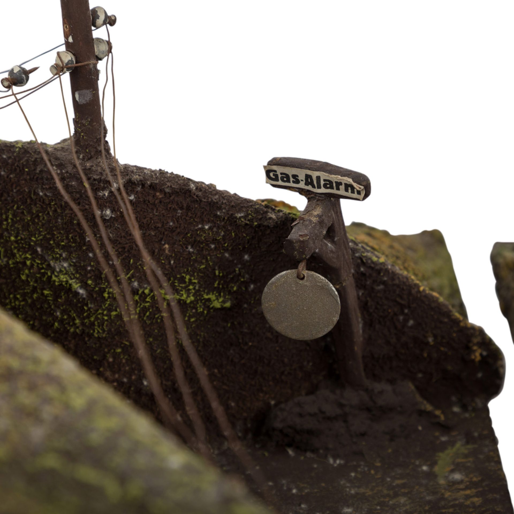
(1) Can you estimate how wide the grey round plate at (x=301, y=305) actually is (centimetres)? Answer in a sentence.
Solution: The span of the grey round plate at (x=301, y=305) from edge to edge is 1.6 cm.
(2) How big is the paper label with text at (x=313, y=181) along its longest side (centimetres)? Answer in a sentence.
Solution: Measured end to end, the paper label with text at (x=313, y=181) is approximately 2.1 cm.
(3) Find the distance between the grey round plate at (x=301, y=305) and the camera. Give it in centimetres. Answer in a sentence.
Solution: The distance from the camera to the grey round plate at (x=301, y=305) comes out to 21.5 cm.
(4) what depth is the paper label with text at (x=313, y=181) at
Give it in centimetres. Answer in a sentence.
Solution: The z-distance from the camera to the paper label with text at (x=313, y=181) is 22.0 cm.
